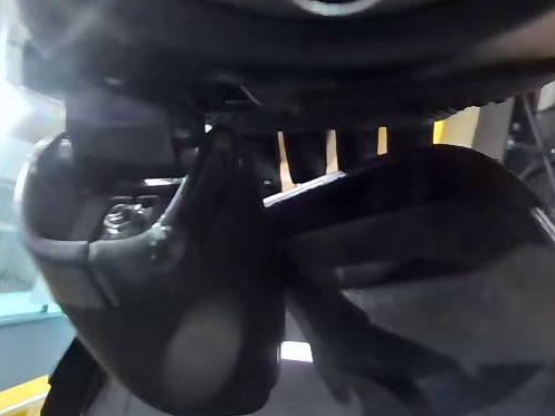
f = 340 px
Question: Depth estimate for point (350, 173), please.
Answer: about 0.107 meters

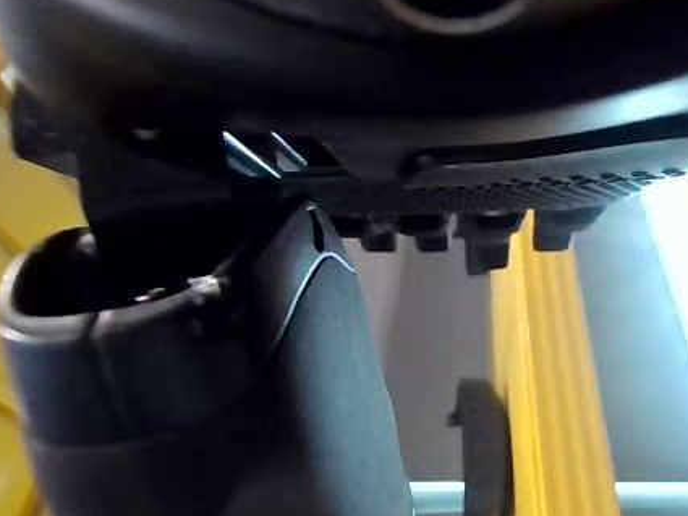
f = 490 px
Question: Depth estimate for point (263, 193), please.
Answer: about 0.065 meters

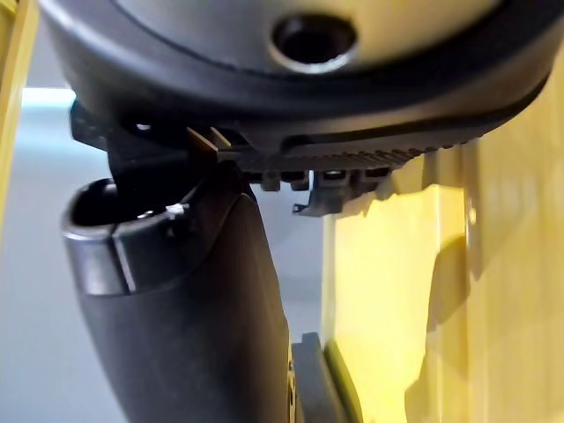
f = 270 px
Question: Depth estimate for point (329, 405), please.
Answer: about 0.179 meters

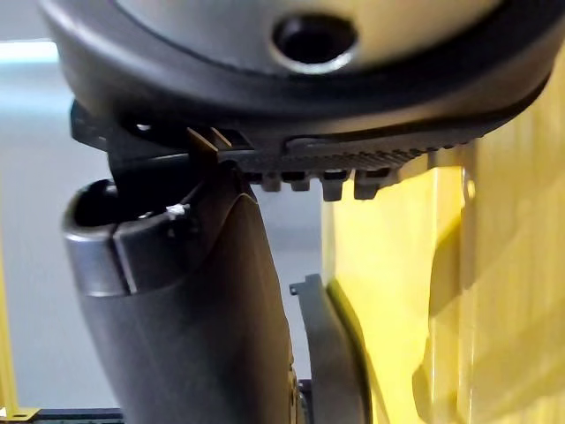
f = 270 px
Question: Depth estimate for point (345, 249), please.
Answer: about 0.215 meters

